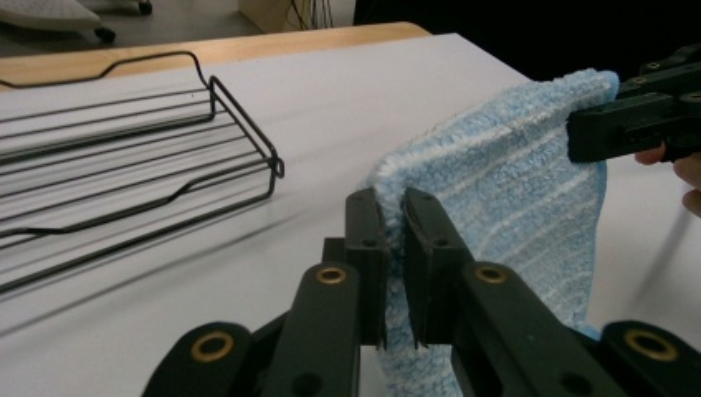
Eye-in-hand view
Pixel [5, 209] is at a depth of 22.4 cm.
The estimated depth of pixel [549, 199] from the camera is 14.2 cm.
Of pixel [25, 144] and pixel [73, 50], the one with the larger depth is pixel [73, 50].
